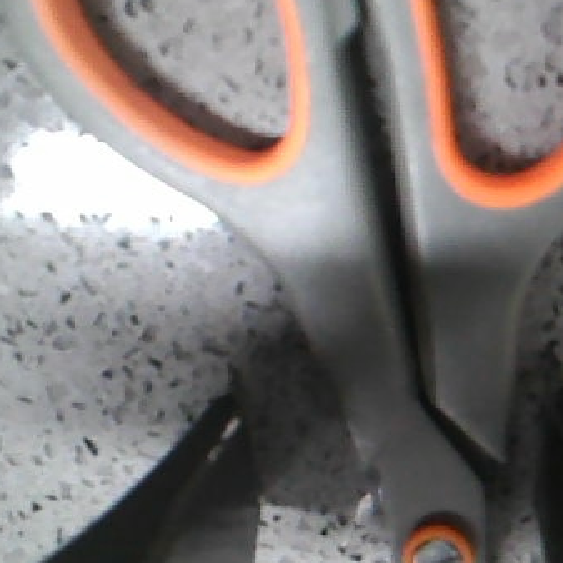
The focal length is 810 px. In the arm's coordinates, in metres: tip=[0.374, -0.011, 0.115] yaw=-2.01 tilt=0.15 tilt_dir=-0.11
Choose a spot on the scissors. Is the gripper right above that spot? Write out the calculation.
Scissors: at (415, 340)
Where the gripper would land: (402, 448)
Offset right in the image ~ 0.002 m
Offset up in the image ~ 0.016 m
Image right, in the arm's axes = (cos(yaw), sin(yaw)) = (cos(-2.01), sin(-2.01)) = (-0.425, -0.905)
Image up, in the arm's axes = (-sin(yaw), cos(yaw)) = (0.905, -0.425)
Move = offset right * image right + offset up * image up = 0.002 * (-0.425, -0.905) + 0.016 * (0.905, -0.425) = (0.014, -0.009) m
Target = tip + move = (0.374, -0.011) + (0.014, -0.009) = (0.388, -0.020) m
Distance to move = sqrt(0.014**2 + (-0.009)**2) = 0.017 m
Lined up (within 0.02 m)? 0.017 < 0.02, so yes
